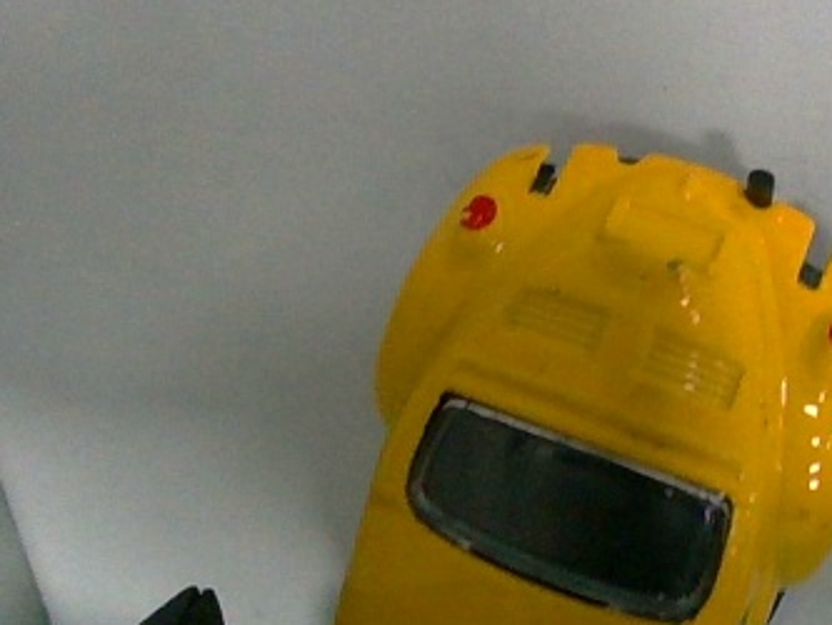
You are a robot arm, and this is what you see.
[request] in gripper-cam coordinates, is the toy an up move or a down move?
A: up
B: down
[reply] A
